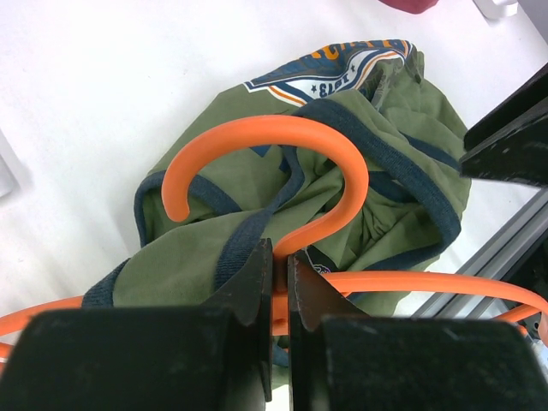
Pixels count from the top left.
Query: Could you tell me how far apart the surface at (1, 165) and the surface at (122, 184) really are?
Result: 78 mm
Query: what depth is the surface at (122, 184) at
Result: 264 mm
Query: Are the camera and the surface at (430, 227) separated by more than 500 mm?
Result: No
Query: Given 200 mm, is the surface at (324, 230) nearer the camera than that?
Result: Yes
